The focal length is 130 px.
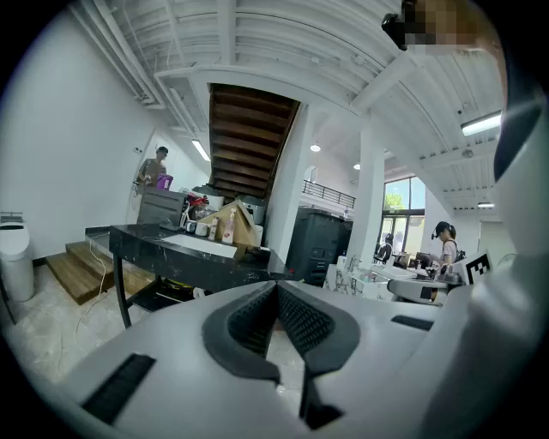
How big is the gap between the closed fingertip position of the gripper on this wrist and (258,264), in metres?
0.548

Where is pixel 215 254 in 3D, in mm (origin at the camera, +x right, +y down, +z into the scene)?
(-302, 174, 612)

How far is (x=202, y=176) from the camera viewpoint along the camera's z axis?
3.894 meters

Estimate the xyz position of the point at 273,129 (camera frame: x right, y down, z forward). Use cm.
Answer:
(-3.4, -145.7, 182.2)

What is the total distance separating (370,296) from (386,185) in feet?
20.957

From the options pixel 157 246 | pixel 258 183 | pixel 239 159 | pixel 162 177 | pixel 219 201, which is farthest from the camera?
pixel 258 183

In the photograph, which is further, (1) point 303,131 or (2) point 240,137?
(2) point 240,137

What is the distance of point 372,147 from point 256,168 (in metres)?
2.008

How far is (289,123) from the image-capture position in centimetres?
167.4

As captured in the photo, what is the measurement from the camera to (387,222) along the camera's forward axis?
15.146ft

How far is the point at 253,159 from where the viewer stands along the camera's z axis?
2.269 meters

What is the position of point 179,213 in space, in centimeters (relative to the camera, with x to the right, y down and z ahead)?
(-86.2, -5.5, 101.5)

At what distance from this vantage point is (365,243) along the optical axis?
4.051ft

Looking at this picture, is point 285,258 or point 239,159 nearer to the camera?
point 285,258

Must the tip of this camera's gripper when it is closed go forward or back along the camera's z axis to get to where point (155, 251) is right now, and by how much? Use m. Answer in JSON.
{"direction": "forward", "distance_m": 0.349}

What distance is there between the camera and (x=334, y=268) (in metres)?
1.053

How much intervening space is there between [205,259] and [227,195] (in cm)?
258.1

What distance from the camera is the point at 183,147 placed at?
270.8cm

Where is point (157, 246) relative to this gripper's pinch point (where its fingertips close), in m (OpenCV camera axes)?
(-0.541, 0.067, 0.351)

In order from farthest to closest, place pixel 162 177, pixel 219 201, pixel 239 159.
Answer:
1. pixel 239 159
2. pixel 219 201
3. pixel 162 177

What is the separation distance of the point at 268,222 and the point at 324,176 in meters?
4.022

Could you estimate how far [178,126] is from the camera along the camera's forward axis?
2.051 metres

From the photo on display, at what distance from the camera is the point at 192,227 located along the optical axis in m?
0.865

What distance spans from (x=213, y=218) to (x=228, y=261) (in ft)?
1.662

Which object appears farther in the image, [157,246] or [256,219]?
[256,219]

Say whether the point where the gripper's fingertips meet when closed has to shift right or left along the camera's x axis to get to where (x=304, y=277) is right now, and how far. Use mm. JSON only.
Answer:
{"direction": "right", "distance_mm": 311}

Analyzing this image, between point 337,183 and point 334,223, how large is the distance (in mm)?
4612
